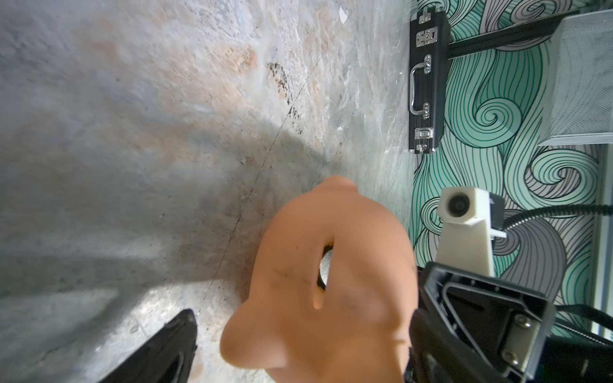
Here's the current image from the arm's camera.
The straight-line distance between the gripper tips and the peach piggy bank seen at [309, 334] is 0.8 cm.
